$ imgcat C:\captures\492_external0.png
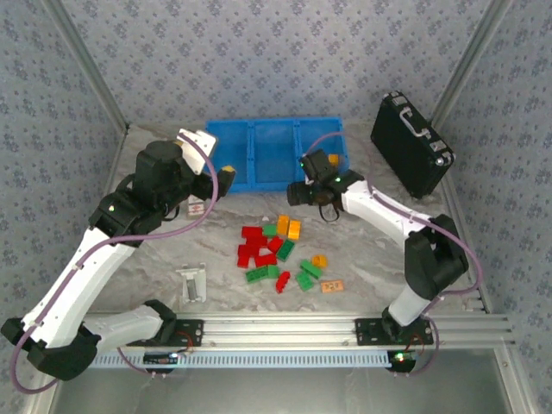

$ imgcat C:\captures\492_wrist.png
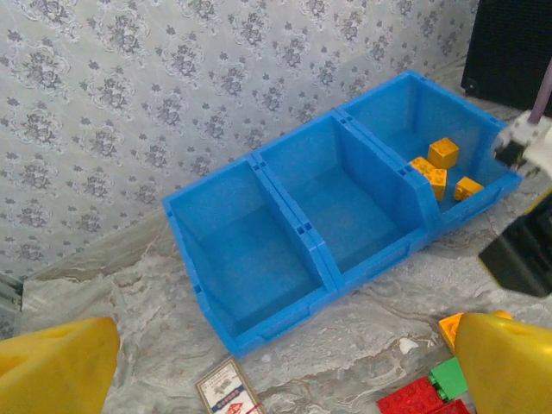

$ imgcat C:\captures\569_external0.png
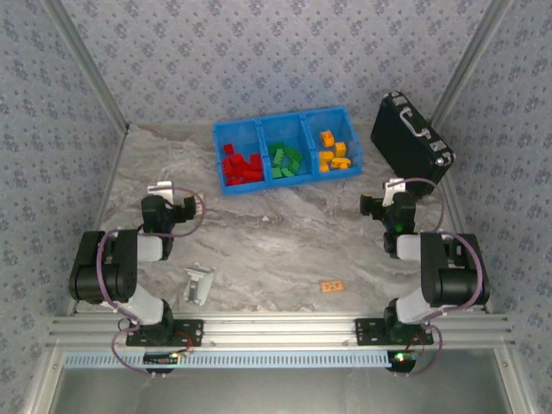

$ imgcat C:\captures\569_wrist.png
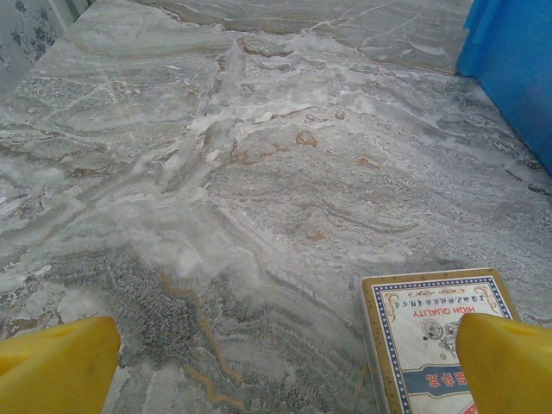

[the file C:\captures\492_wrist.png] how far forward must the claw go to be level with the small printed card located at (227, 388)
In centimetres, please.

20.9 cm

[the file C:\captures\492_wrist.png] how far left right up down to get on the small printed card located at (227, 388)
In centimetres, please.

left 6.8 cm, down 30.9 cm

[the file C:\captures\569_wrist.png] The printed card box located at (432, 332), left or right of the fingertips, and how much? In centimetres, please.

right 5.7 cm

